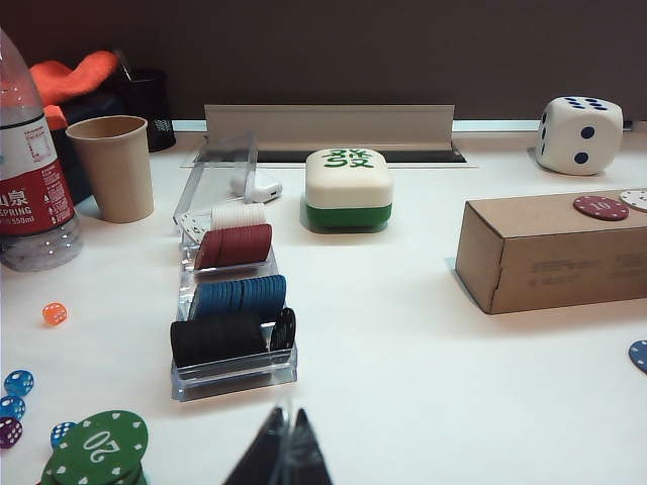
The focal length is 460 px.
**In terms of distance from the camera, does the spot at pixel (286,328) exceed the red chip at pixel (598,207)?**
no

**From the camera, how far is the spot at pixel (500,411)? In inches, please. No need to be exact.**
About 11 inches.

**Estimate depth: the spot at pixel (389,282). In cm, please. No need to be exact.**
Looks like 39 centimetres.

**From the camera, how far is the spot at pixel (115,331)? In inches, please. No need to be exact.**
It's 13 inches away.

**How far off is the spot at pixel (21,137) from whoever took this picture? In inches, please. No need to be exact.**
Close to 14 inches.

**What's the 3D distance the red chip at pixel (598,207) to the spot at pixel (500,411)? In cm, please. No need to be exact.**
18 centimetres or so.

